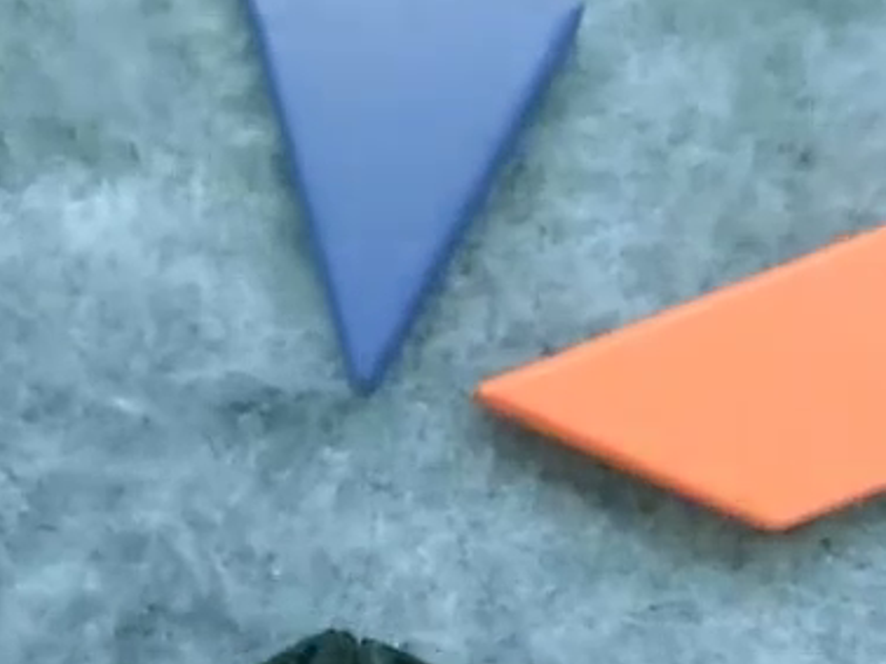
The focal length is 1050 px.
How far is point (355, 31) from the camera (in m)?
0.120
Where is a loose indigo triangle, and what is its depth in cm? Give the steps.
Pixel: (390, 92)
Edge pixels: (286, 148), (551, 77)
Apparent size = √((551 − 286)² + (148 − 77)²) = 274 px
True size ≈ 3.1 cm
Depth = focal length × true size ÷ apparent size = 1050 × 3.1 ÷ 274 = 11.9 cm
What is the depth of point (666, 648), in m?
0.127
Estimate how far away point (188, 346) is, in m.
0.127
